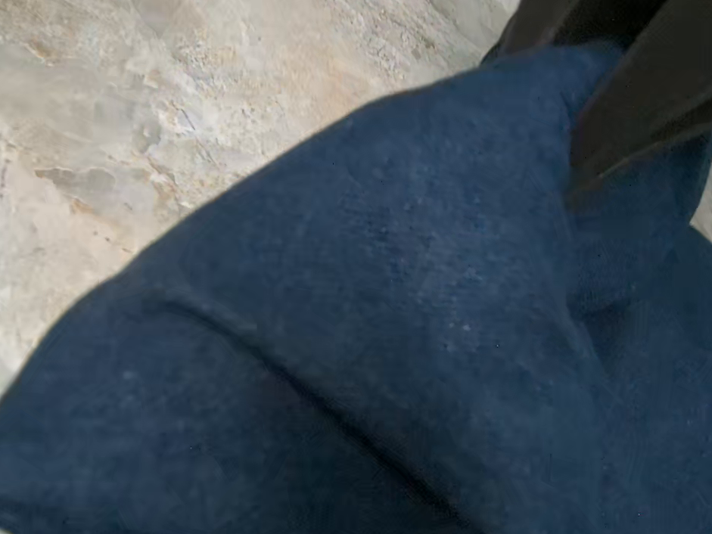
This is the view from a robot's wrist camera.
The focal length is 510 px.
(1) Which of the two, point <34, 14> or point <452, 324>, is further from the camera?
Solution: point <34, 14>
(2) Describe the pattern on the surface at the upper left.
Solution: Mottled, marble-like beige and grey
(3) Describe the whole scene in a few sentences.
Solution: A large piece of dark blue cloth fills most of the view, with a long crease running across its lower part. Dark gripper fingers reach in at the upper right and appear to be holding the cloth. Beneath it is a pale, stone-like surface in beige and grey.
(4) Distance, point <60, 16> to the denim at pixel <394, 363> in inches? Number only.
Solution: 6.2
(5) How far do you reckon point <174, 48> is from point <34, 14> in inches? Number only.
Solution: 1.7
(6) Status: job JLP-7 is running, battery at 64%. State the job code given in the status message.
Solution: The job code is JLP-7.
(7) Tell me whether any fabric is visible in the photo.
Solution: Yes, there is fabric in view.
